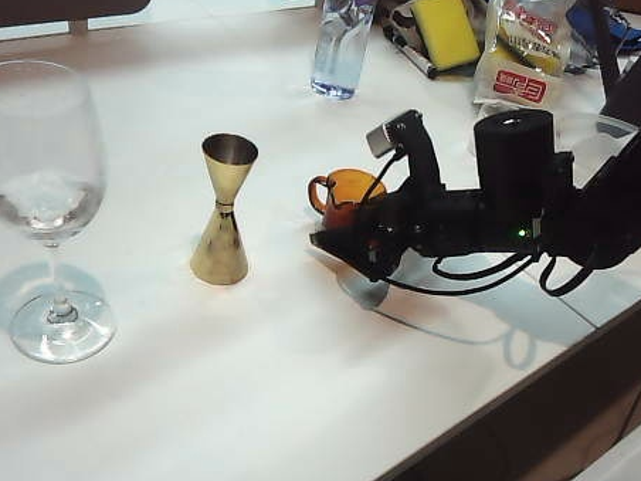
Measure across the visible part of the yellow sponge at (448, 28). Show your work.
Physical size: about 7.2 cm
Opposite edges: (423, 38), (468, 21)
Apparent size = sqrt((468 - 423)^2 + (38 - 21)^2) = 48 px
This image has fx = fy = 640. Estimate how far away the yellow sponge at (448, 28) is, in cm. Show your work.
Distance from the camera = focal length * physical size / apparent size = 640 * 7.2 / 48 = 96.0 cm
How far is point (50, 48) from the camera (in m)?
0.795
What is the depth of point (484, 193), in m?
0.522
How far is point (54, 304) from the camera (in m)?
0.499
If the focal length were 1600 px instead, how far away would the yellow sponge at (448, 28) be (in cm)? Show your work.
Distance from the camera = focal length * physical size / apparent size = 1600 * 7.2 / 48 = 240.0 cm
